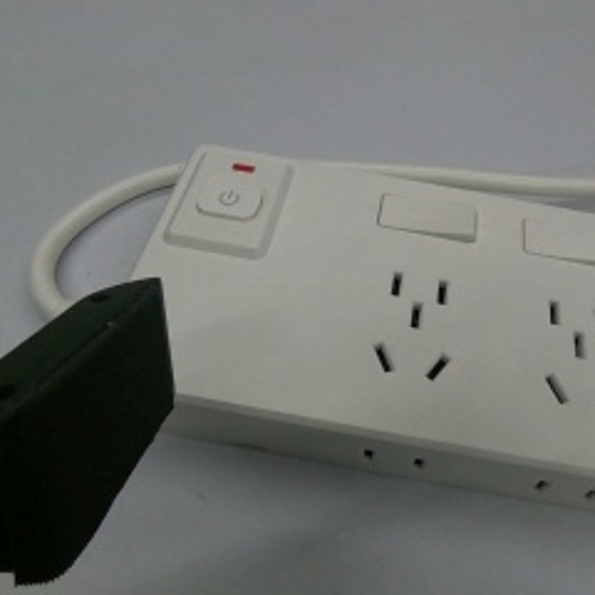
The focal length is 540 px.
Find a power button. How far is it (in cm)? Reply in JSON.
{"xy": [229, 199], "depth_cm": 15.8}
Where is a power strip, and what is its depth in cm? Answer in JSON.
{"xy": [412, 321], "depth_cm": 14.8}
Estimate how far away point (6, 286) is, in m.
0.166
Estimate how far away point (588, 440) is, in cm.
13.1
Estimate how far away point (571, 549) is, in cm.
14.1
